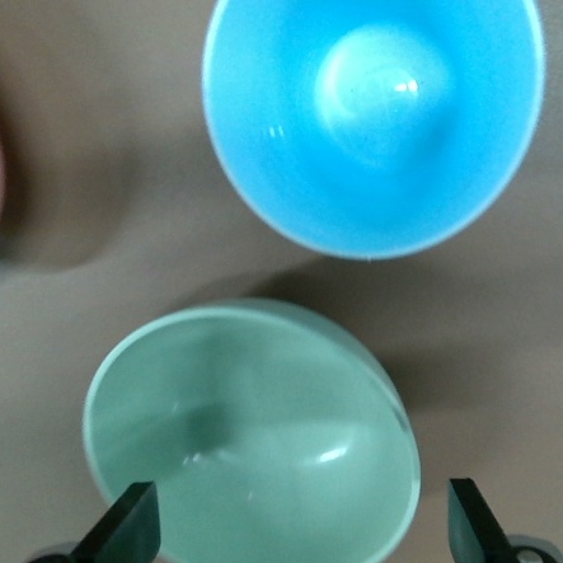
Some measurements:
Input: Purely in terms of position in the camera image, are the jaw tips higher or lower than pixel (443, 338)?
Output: lower
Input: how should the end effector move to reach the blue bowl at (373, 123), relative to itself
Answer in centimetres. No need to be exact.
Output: right: 2 cm, up: 13 cm, forward: 3 cm
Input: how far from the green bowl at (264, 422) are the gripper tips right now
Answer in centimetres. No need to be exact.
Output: 8 cm
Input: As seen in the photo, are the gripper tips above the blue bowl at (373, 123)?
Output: no
